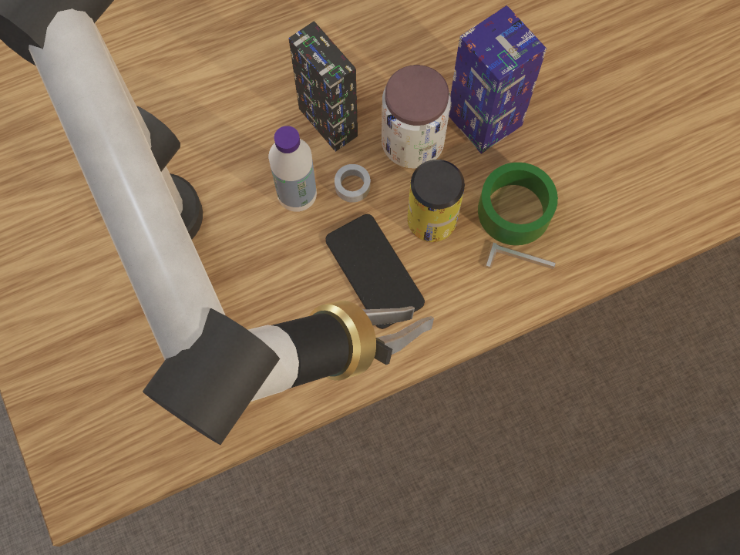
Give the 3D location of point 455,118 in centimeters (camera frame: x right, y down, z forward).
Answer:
(11.6, -21.8, 131.7)

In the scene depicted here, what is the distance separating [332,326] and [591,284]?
1.679ft

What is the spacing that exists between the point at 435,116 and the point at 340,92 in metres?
0.121

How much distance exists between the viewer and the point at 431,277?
4.132 feet

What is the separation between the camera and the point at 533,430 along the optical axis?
2118mm

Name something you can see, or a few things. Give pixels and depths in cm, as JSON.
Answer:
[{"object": "jar", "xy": [415, 116], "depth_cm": 118.2}, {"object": "phone", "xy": [373, 267], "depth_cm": 125.5}]

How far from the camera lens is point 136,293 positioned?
0.785 meters

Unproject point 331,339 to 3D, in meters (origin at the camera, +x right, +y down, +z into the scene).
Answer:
(-0.034, 0.055, 0.851)

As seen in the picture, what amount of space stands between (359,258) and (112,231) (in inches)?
20.19

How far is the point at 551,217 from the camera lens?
1.234m

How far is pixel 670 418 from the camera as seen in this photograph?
212.6cm

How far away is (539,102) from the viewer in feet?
4.397

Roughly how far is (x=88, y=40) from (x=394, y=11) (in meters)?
0.668

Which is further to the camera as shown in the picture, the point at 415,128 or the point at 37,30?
the point at 415,128

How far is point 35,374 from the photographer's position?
1219mm

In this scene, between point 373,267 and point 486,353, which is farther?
point 486,353

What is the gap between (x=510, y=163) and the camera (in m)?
1.259

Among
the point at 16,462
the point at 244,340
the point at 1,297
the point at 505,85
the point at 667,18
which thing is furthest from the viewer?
the point at 16,462
